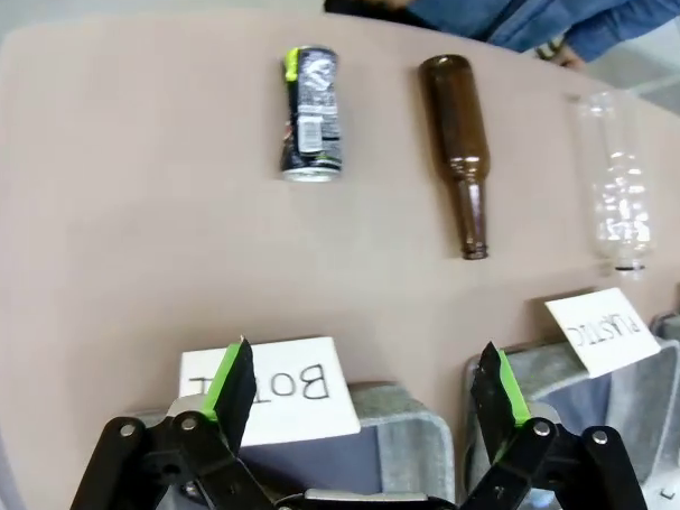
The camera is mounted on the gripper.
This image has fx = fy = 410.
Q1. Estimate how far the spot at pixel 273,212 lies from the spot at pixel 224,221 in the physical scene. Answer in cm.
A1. 4.1 cm

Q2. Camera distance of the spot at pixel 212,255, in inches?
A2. 12.3 in

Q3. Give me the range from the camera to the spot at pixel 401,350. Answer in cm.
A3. 35.0 cm

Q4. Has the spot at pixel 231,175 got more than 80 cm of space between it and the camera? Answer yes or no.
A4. no

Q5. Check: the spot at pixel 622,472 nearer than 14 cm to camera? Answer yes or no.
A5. yes

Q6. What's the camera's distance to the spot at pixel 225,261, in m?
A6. 0.315 m

